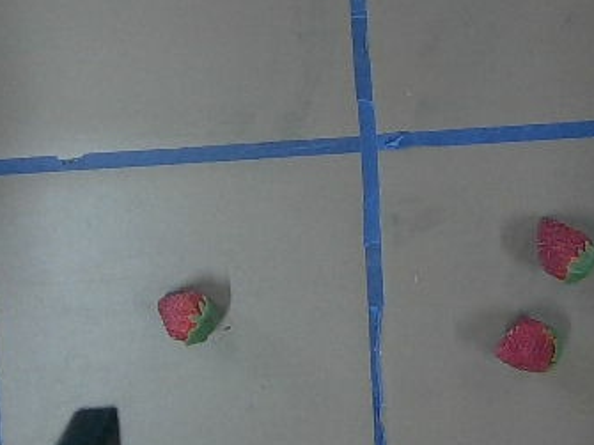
1. Given the gripper's current pointing direction, how far ahead of the fingertips is the strawberry at pixel (568, 252)?
Options: 0.188 metres | 0.310 metres
0.310 metres
2. How far must I translate sideways so my jaws align with the strawberry at pixel (568, 252)?
Options: right: 0.136 metres | left: 0.136 metres
right: 0.136 metres
